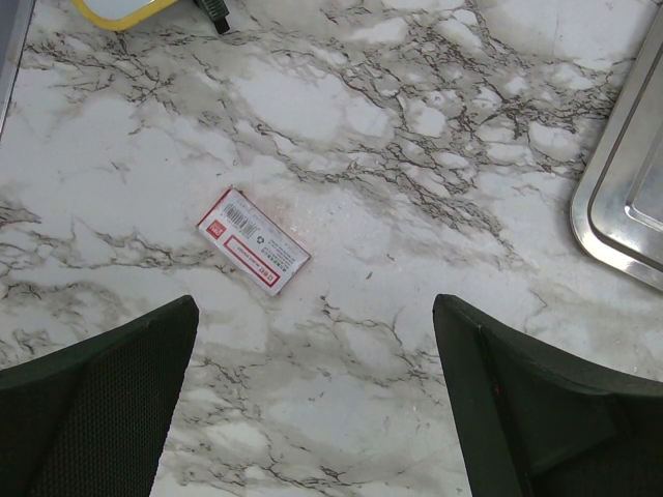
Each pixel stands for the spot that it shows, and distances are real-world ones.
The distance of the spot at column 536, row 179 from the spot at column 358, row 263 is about 5.5 inches.
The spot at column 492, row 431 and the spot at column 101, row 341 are 3.8 inches apart.
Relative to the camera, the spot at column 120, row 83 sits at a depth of 11.2 inches.
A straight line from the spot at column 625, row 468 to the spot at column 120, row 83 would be 13.2 inches long.
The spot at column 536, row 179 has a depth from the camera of 11.3 inches.
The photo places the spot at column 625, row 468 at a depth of 2.3 inches.
